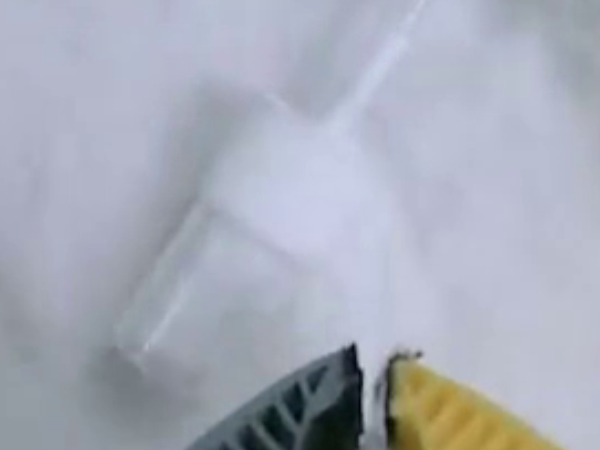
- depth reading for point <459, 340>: 14.7 cm
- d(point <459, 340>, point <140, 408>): 4.8 cm
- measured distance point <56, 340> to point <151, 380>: 1.5 cm
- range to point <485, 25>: 14.7 cm
